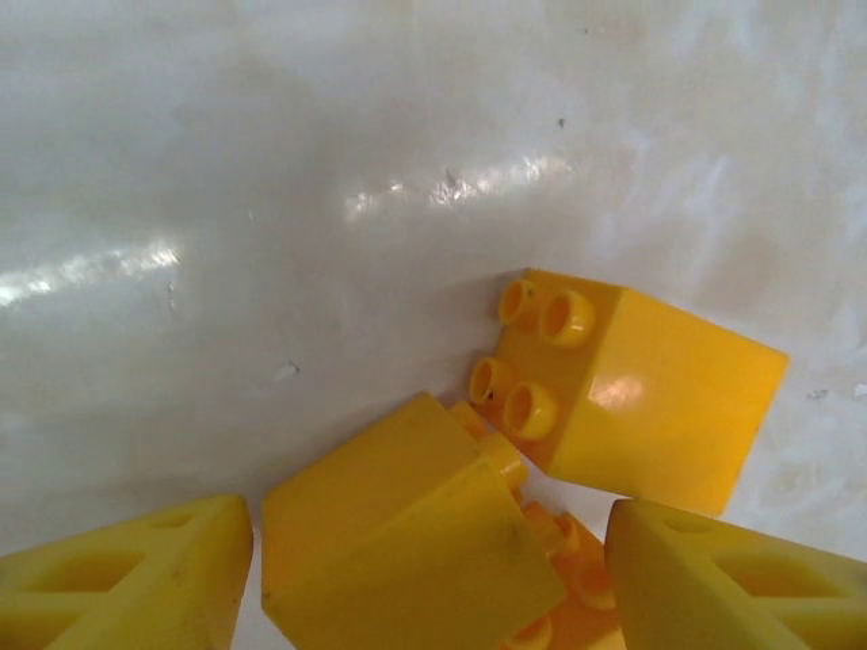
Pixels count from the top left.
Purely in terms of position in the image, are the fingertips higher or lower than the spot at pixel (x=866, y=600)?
higher
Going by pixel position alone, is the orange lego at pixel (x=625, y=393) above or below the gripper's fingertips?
above
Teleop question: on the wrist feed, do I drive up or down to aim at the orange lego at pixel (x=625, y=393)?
up
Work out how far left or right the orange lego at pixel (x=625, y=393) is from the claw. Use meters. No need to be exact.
right by 0.03
